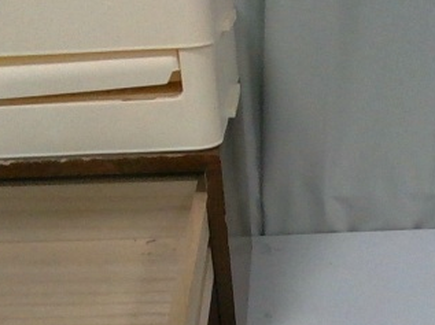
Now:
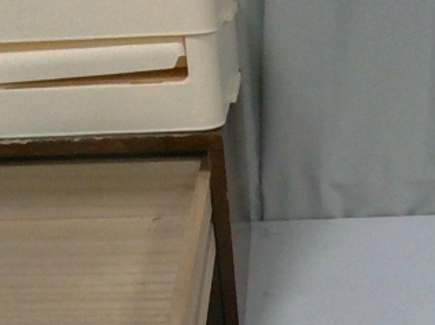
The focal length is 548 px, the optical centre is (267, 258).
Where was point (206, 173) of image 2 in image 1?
[203, 195]
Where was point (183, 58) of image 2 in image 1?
[177, 73]
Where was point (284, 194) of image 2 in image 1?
[286, 207]
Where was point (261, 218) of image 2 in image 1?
[262, 233]
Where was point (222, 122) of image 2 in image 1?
[220, 141]
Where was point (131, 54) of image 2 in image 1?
[120, 68]
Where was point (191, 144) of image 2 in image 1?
[186, 164]
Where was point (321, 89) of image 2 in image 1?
[325, 99]
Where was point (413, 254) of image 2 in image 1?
[422, 270]
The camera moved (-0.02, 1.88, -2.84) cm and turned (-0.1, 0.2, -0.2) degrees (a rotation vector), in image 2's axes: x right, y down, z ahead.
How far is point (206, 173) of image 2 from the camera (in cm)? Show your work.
Match in image 1: (203, 195)
Lens distortion: small
Corrected for the turn = (203, 195) rotated by (0.1, -0.2, 0.2) degrees = (201, 194)
Parallax in y = 194 − 173 = 21 px
Pixels from centre = 194 − 258 = -64 px
Depth = (focal length × move down − pixels from centre × move ahead) ÷ parallax = (548 × 1.88 − (-64) × (-2.84)) ÷ 21 = (1030.24 − 181.76) ÷ 21 = 848.48 ÷ 21 = 40.4 cm
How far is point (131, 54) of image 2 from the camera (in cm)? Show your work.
Match in image 1: (120, 68)
Lens distortion: small
Corrected for the turn = (120, 68) rotated by (0.1, -0.2, 0.2) degrees = (119, 66)
Parallax in x = 119 − 131 = -12 px
Pixels from centre = 119 − 267 = -148 px
Depth = (focal length × move right − pixels from centre × move ahead) ÷ parallax = (548 × (-0.02) − (-148) × (-2.84)) ÷ (-12) = (-10.96 − 420.32) ÷ (-12) = -431.28 ÷ (-12) = 35.9 cm
